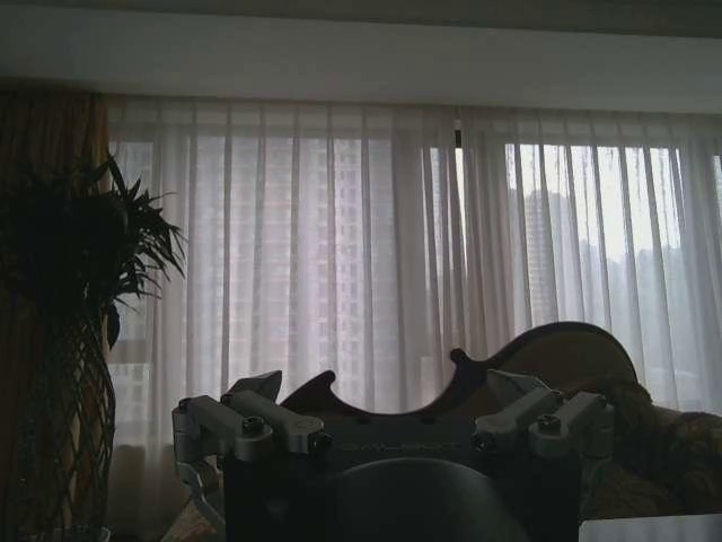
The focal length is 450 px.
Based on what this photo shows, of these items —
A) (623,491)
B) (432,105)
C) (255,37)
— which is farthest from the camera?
(432,105)

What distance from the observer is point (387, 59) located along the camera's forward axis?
189.1cm

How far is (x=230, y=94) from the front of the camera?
221.4 cm

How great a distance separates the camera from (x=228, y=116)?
2.41 metres

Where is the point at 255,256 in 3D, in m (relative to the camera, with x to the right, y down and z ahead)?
(-0.567, -0.095, 2.337)

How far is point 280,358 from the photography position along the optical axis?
2291 millimetres

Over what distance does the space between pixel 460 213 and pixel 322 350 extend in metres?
1.08

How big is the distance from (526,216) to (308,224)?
1.25 metres

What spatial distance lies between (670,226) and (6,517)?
11.871 ft

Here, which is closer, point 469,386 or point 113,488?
point 469,386

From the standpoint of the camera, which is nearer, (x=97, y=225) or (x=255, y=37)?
(x=97, y=225)

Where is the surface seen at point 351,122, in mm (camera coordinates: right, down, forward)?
(-67, -852, 2481)

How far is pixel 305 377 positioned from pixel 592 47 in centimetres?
197.1

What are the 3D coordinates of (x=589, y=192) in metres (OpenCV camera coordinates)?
(1.334, -0.485, 2.605)

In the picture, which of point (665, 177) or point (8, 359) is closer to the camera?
point (8, 359)

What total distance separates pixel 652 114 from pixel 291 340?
8.386ft

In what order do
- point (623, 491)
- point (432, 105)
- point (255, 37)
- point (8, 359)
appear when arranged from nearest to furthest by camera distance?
point (623, 491) < point (255, 37) < point (8, 359) < point (432, 105)

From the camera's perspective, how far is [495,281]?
2.48 meters

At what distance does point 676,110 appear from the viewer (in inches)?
95.99

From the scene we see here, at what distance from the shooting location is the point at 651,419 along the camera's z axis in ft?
5.12

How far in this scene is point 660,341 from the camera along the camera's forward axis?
2526mm

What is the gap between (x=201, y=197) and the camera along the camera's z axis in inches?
92.44

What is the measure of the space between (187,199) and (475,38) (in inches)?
62.51
